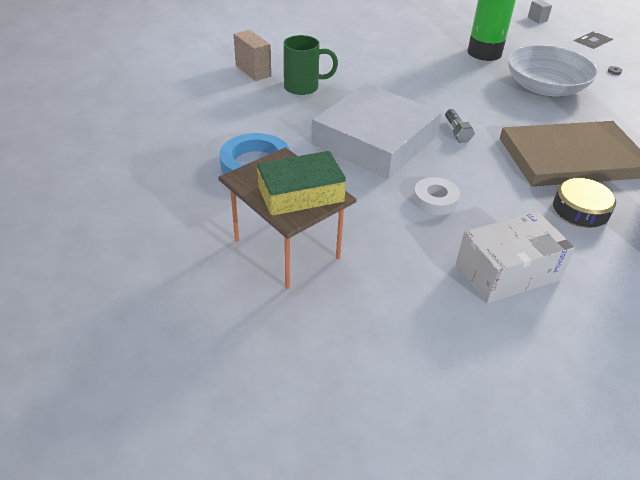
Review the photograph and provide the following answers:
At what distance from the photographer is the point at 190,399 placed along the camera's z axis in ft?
2.173

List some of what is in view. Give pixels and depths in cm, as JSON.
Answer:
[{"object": "can", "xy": [584, 203], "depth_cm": 88.3}, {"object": "bowl", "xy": [551, 70], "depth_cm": 124.9}]

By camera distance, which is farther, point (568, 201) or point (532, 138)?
point (532, 138)

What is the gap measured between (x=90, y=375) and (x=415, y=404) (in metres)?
0.371

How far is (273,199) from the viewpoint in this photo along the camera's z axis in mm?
707

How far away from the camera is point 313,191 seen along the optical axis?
28.32 inches

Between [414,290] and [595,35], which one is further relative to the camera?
[595,35]

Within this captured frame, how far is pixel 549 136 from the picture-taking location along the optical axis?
40.68 inches

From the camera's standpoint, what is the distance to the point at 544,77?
4.057ft

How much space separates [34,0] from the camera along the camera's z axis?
1461 mm

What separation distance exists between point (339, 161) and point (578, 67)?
0.588 m

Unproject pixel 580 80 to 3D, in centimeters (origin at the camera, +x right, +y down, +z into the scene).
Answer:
(52.7, -32.3, 120.5)

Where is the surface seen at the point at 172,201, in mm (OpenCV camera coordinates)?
(-226, -59, 913)

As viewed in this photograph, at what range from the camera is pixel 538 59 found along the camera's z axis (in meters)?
1.255

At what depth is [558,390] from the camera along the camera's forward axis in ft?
2.247

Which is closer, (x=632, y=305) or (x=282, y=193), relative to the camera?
(x=282, y=193)

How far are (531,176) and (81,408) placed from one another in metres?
0.737

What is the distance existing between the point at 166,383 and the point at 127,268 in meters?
0.200
